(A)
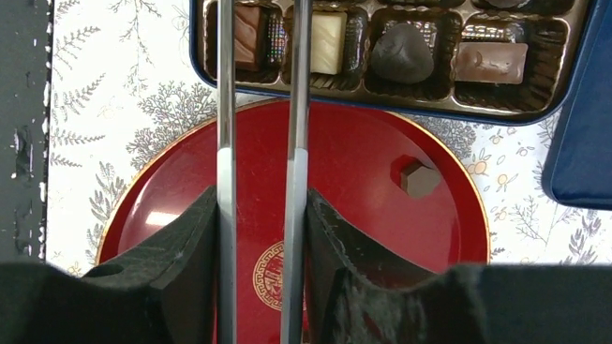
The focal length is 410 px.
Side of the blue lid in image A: right.
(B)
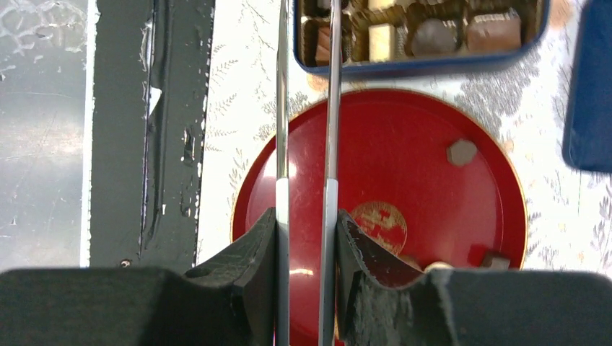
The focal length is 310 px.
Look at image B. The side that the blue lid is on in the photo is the right.
